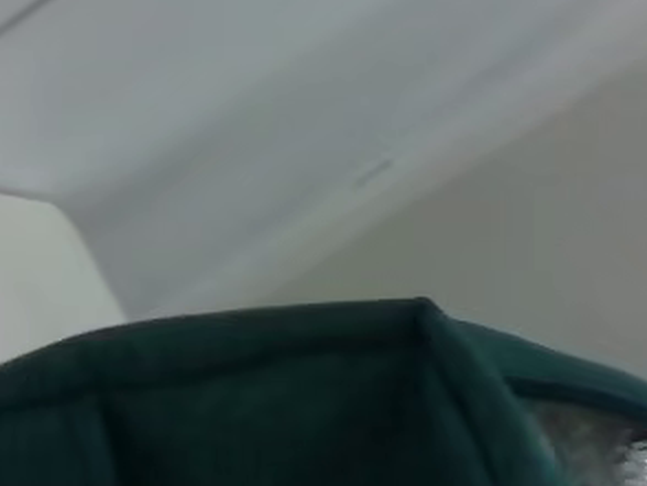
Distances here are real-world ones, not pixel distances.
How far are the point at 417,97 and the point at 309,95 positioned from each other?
0.183 metres

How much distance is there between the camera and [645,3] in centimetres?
120.0

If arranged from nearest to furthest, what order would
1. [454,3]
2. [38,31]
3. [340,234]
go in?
[38,31]
[454,3]
[340,234]

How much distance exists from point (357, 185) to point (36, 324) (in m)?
0.564

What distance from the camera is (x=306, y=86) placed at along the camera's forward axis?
0.889m

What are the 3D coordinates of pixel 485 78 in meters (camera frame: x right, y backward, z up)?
(0.134, -1.136, 0.137)

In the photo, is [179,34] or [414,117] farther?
[414,117]

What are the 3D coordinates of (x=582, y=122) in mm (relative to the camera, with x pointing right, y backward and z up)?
(272, -1441, 127)

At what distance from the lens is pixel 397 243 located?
57.94 inches

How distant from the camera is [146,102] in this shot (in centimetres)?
75.7

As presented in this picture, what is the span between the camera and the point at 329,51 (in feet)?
2.797

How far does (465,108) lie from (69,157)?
0.508 m

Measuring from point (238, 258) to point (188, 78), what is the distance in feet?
1.709

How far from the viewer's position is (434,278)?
146.3cm

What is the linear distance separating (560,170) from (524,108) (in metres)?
0.133

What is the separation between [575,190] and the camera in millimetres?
1440

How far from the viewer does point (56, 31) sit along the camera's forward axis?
0.612 m

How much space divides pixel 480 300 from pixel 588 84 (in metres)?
0.251

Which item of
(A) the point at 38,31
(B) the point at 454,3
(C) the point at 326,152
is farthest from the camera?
(C) the point at 326,152

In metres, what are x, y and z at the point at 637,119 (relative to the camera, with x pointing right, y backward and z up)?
(0.326, -1.431, 0.128)

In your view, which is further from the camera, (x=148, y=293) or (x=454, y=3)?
(x=148, y=293)

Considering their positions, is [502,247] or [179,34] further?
[502,247]

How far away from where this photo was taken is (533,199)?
144.7 cm
